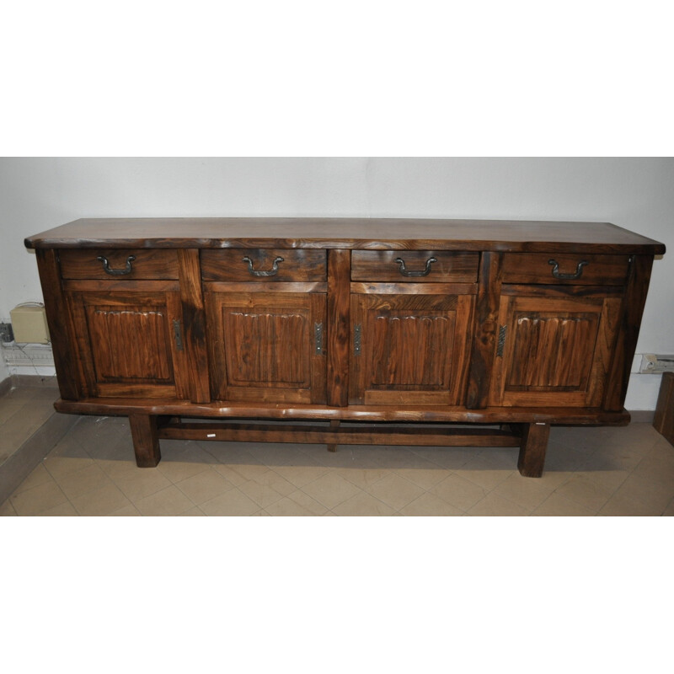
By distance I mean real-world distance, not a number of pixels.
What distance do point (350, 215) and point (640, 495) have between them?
1828 mm

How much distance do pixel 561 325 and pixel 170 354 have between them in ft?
5.33

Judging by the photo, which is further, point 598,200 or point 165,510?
point 598,200

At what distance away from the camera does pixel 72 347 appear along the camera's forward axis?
88.0 inches

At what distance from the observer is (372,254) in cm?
205

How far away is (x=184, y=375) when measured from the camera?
226 cm

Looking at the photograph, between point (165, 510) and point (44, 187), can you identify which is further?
point (44, 187)

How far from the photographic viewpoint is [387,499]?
2232mm

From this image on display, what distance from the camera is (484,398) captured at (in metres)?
2.23

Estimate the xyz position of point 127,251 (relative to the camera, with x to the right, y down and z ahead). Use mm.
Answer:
(-833, -340, 2086)

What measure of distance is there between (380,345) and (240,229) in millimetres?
770

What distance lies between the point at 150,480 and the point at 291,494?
0.64m

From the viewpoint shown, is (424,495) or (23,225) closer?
(424,495)

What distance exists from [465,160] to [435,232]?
1.77 feet

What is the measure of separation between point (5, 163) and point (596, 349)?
9.56ft

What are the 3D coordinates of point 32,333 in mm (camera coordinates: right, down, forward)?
(-1613, -20, 2777)

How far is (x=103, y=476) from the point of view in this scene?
2361mm

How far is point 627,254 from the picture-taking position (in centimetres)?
201

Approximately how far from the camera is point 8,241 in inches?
109

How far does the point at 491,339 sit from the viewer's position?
84.3 inches

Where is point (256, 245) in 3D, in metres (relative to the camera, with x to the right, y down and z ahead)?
(-0.31, -0.35, 2.03)
